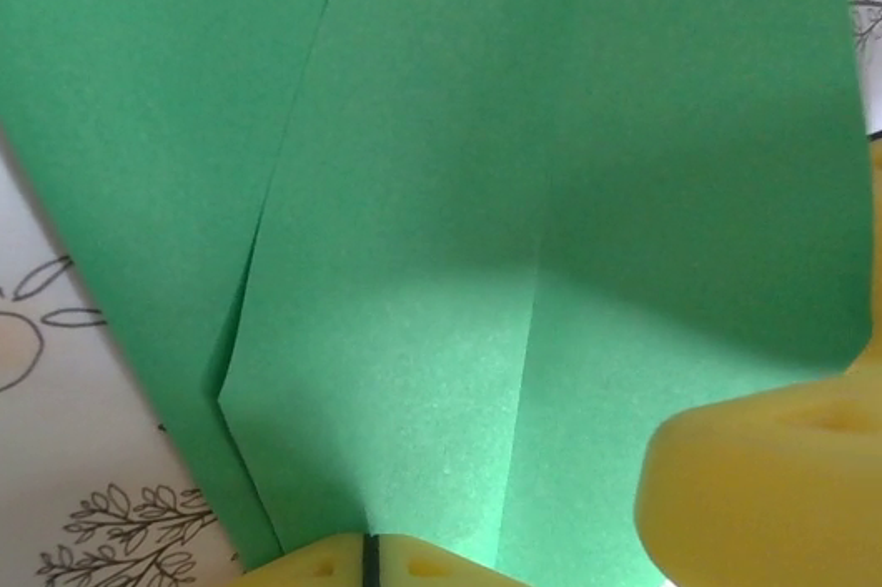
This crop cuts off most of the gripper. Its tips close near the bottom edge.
The gripper is lined up with the green sheet near x=569, y=202 once it moves 27 millimeters to the right and 49 millimeters up.
Measured sideways from the fingers, the position of the green paper near x=137, y=57 is 22 millimeters to the left.
Only counting the approach direction, the green sheet near x=569, y=202 is forward of the fingertip plane by 18 millimeters.
To be aimed dead at the green paper near x=137, y=57, I should move in my camera view up.
